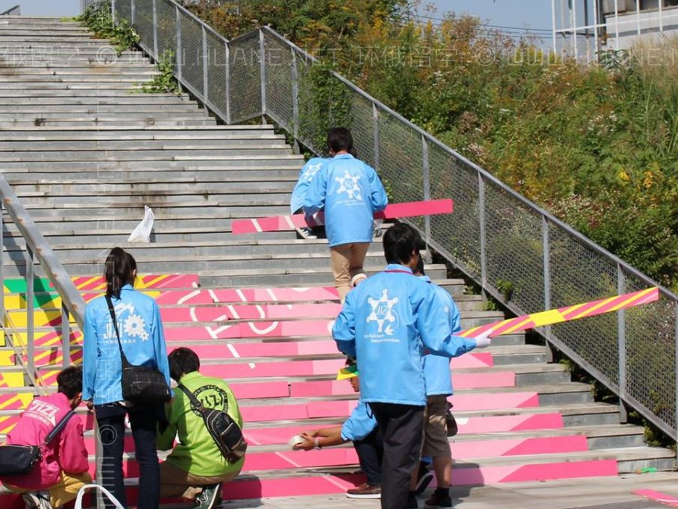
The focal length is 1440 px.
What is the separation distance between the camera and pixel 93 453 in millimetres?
8992

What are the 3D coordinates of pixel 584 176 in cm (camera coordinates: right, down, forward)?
(257, -82, 1518)

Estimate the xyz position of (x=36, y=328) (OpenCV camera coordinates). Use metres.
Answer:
(-2.26, 0.55, 10.71)

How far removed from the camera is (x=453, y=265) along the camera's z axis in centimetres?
1375

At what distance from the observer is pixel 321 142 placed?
52.5 ft

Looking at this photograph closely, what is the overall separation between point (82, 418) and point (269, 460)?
170 centimetres

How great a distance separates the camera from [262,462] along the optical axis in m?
9.89

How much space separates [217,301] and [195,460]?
3801 millimetres

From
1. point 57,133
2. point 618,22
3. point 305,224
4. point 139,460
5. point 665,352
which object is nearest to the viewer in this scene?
point 139,460

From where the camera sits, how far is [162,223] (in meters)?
14.2

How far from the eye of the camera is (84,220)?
1393 centimetres

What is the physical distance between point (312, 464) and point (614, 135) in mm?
8595

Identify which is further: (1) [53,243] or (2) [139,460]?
(1) [53,243]

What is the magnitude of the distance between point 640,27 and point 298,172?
28.1 m

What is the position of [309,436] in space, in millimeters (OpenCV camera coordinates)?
(-204, 1259, 10047)

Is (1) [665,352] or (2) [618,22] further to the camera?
(2) [618,22]

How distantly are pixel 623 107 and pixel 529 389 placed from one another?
24.3 ft

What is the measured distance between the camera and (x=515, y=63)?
19.5 metres

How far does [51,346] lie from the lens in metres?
10.6

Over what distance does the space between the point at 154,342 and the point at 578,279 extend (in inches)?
196

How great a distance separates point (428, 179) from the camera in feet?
46.2

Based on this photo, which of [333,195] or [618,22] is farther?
[618,22]

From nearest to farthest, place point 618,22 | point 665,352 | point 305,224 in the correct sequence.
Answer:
point 665,352 < point 305,224 < point 618,22
